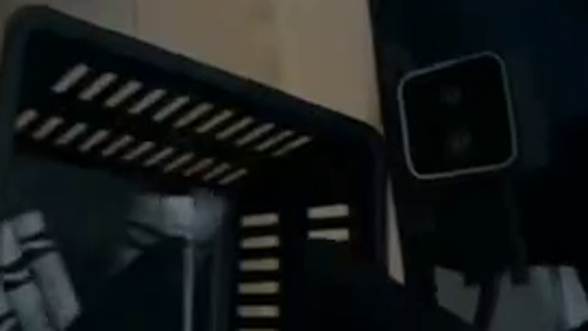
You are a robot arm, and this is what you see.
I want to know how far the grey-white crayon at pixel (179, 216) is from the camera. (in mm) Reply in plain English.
From the viewpoint of this photo, the grey-white crayon at pixel (179, 216) is 211mm away.
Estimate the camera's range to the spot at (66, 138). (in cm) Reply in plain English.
The distance between the lens and the spot at (66, 138) is 17.5cm.
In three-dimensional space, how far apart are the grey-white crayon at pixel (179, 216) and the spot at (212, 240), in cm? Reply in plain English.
The estimated distance from the spot at (212, 240) to the grey-white crayon at pixel (179, 216) is 1.4cm.
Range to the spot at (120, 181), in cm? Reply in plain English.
In camera coordinates, the spot at (120, 181) has a depth of 19.9cm.
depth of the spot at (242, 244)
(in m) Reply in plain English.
The distance between the lens and the spot at (242, 244) is 0.219m.
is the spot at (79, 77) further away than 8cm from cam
yes
